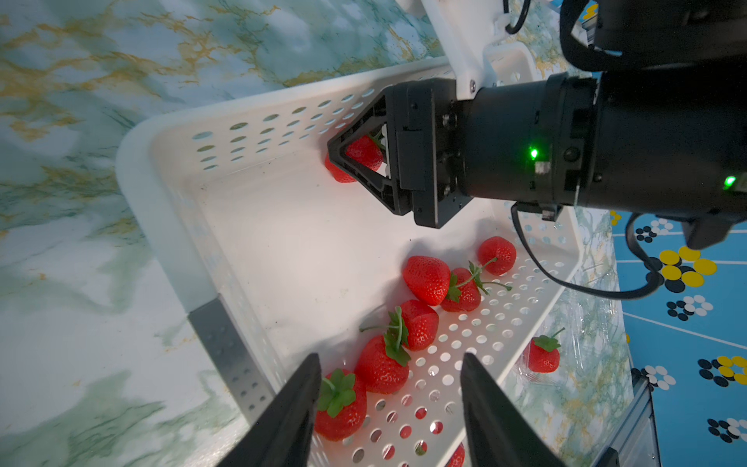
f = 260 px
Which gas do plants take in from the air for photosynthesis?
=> Carbon dioxide
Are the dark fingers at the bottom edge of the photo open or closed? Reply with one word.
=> Open
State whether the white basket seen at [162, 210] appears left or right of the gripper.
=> Left, judging by the image.
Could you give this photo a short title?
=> Robot arm sorting strawberries
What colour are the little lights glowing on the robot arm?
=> The little lights are green.
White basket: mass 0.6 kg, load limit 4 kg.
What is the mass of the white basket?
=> 0.6 kg
